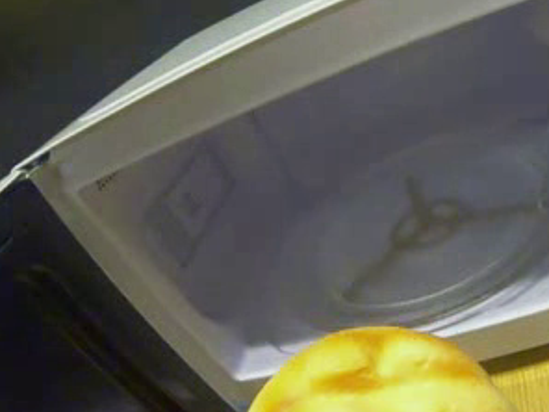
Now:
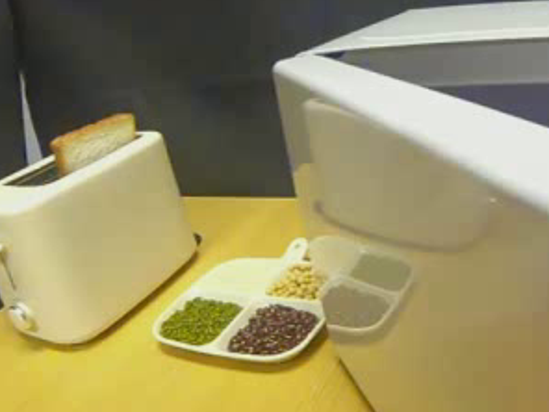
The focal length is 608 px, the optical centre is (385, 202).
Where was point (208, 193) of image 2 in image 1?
hidden
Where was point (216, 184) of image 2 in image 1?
hidden
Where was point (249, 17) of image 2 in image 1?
[62, 97]
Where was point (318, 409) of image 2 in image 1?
out of view
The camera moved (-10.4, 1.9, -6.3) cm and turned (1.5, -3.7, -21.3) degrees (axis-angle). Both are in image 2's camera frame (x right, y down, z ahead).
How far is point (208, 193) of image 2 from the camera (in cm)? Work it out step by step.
Match in image 1: hidden, so can't triangulate
Depth ≈ 89.0 cm
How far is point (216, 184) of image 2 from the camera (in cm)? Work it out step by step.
Match in image 1: hidden, so can't triangulate
Depth ≈ 88.1 cm
